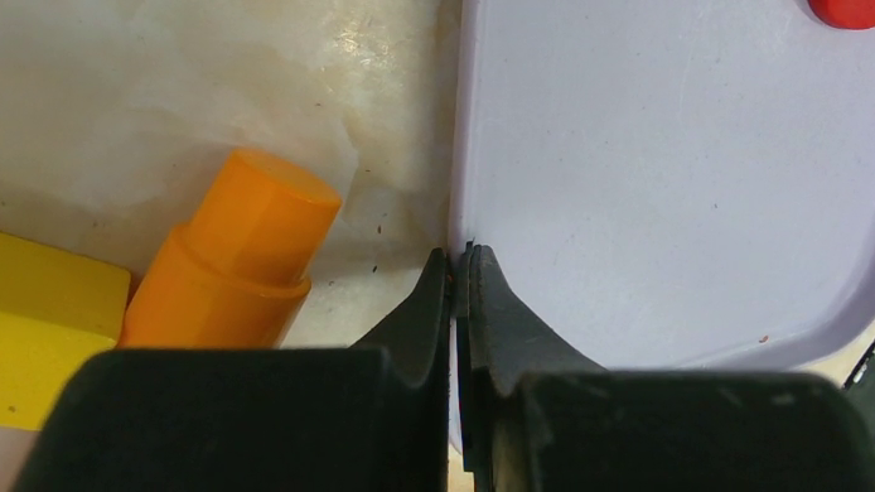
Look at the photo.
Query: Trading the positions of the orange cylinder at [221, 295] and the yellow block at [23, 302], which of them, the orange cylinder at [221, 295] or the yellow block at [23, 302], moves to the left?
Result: the orange cylinder
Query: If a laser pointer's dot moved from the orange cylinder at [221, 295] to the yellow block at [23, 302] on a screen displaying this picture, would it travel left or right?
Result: left
